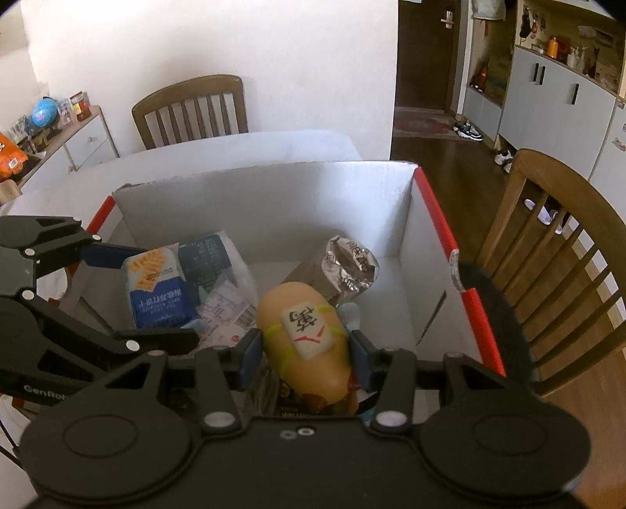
Between the crumpled foil bag at <348, 262> and point <213, 60>, the one that lies farther from the camera is point <213, 60>.
Point <540, 282> appears at a camera distance of 0.494 m.
A straight line from the crumpled foil bag at <348, 262> to point <224, 132> would be 1.113 m long.
